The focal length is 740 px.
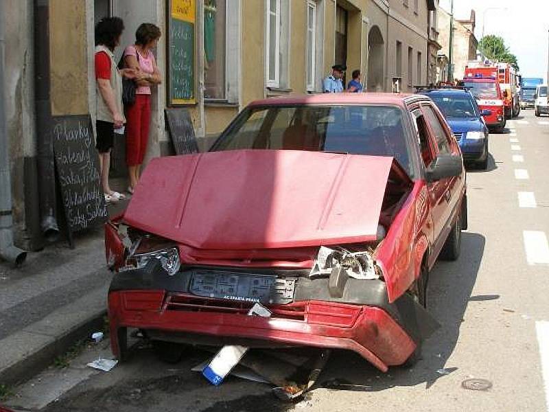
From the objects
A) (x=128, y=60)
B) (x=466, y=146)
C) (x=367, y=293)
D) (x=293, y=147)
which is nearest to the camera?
(x=367, y=293)

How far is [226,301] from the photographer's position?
13.2 feet

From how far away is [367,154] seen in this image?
5.44 m

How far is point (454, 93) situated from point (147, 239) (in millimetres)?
13751

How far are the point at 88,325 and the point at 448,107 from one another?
12969 millimetres

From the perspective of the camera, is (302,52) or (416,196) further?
(302,52)

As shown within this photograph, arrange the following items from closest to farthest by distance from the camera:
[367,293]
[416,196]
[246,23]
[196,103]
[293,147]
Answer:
1. [367,293]
2. [416,196]
3. [293,147]
4. [196,103]
5. [246,23]

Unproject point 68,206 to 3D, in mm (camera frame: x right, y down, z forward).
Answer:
(-1931, 3, 6918)

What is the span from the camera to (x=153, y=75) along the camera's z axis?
8.62 meters

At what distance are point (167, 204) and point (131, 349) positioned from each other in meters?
0.99

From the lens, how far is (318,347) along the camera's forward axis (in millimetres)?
3949

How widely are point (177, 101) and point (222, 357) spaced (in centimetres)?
608

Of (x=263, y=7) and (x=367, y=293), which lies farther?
(x=263, y=7)

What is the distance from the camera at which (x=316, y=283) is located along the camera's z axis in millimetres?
3949

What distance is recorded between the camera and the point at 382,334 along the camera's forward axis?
3.93 metres

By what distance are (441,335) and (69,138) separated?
394 cm

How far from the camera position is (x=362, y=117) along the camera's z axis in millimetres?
5684

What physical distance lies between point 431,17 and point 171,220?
140 ft

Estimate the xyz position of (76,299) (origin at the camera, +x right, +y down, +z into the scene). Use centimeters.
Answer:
(-149, 70, 555)

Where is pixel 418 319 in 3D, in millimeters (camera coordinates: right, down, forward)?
(827, 650, 4230)

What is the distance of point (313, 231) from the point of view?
4125mm

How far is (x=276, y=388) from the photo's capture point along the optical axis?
4.10 m
